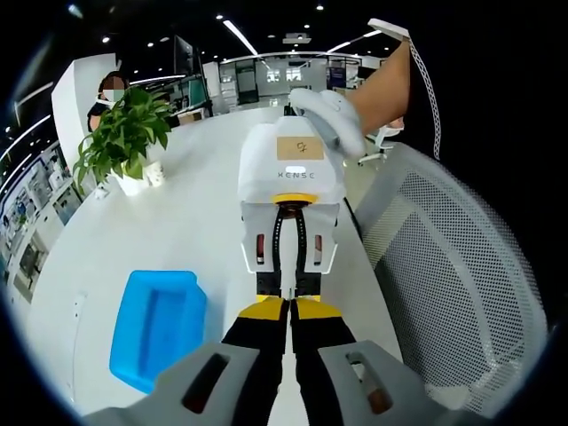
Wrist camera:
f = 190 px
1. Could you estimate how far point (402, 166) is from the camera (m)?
0.243
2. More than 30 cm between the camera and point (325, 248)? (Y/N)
N
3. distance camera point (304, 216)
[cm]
15.7
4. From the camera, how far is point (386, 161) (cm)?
26.5
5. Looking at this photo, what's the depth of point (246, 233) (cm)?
16.0
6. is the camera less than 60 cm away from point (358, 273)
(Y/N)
Y
